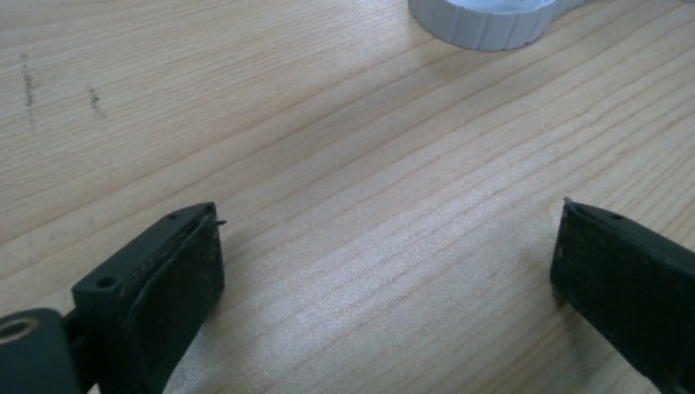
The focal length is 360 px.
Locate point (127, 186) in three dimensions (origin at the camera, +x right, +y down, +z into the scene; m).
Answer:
(-0.070, -0.003, 0.112)

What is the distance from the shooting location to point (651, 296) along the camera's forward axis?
0.207 feet

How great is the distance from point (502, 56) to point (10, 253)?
17.4 centimetres

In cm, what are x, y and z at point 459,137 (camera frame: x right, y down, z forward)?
(3.7, -2.0, 11.8)

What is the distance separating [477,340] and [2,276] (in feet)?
0.428

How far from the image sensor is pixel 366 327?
0.300ft

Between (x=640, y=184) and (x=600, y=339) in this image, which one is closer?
(x=600, y=339)

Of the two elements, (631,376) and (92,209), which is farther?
(92,209)

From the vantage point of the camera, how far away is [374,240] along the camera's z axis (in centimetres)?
10.2

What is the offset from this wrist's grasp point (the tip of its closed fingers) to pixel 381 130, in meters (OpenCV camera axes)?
(0.002, -0.030, 0.007)

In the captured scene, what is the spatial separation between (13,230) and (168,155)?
4.8cm

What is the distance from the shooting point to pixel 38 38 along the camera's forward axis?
0.144 meters

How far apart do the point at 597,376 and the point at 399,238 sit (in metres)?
0.058

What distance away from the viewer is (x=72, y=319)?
2.14 inches

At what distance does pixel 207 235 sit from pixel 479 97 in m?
0.101

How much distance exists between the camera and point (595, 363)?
3.40 inches

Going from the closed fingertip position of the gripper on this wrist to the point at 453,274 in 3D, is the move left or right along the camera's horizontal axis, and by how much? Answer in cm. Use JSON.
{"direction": "right", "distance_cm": 1.9}

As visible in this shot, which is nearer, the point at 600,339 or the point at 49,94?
the point at 600,339

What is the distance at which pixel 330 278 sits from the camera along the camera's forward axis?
97 millimetres

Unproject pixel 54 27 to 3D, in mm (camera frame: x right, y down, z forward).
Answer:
(-122, -71, 147)

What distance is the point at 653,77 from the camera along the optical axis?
0.129 meters

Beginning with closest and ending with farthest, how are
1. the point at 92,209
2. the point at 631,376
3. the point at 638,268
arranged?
1. the point at 638,268
2. the point at 631,376
3. the point at 92,209

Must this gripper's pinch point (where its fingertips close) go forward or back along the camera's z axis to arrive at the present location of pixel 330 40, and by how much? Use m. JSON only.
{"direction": "forward", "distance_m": 0.028}

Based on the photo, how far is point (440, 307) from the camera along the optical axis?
3.67 inches

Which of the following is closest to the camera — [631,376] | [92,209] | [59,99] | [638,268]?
[638,268]

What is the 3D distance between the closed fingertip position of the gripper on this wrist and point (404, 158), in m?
0.022

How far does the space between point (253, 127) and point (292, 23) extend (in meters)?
0.054
